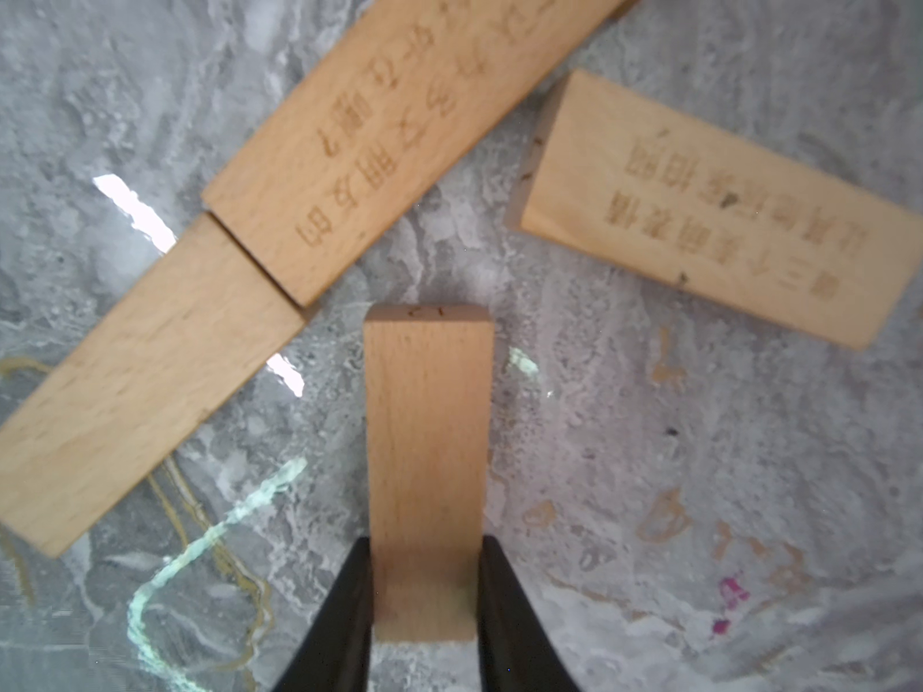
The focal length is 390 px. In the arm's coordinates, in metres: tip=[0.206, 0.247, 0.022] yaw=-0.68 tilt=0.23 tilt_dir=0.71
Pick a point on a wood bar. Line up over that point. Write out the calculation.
Wood bar: at (428, 468)
Where the gripper would land: (423, 561)
Error right in the image ≈ 0.001 m
Error up in the image ≈ 0.029 m
Image right, in the arm's axes = (cos(yaw), sin(yaw)) = (cos(-0.68), sin(-0.68)) = (0.778, -0.629)
Image up, in the arm's axes = (-sin(yaw), cos(yaw)) = (0.629, 0.778)
Move = error right × image right + error up × image up = 0.001 × (0.778, -0.629) + 0.029 × (0.629, 0.778) = (0.019, 0.022) m
Target = tip + move = (0.206, 0.247) + (0.019, 0.022) = (0.225, 0.269) m
Length of the move = √(0.019² + 0.022²) = 0.029 m
Lined up before the move (within 0.02 m)? 0.029 ≥ 0.02, so no
